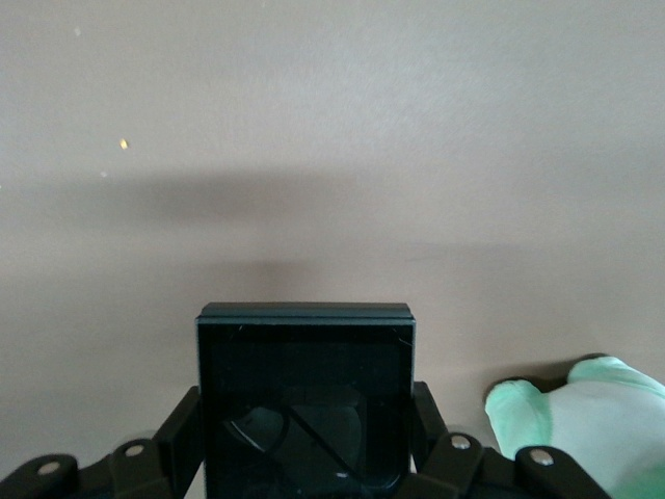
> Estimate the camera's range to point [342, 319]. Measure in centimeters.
The distance between the lens and point [342, 319] is 13.1 cm.
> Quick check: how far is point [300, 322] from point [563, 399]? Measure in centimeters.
Straight-line distance, point [300, 322] to point [563, 399]: 20.7 cm.
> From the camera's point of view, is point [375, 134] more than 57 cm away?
no
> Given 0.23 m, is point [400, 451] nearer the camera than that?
yes
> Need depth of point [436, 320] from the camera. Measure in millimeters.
Point [436, 320] sits 275 mm from the camera.
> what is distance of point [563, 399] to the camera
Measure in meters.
The distance from the camera to point [563, 399] is 0.250 m.
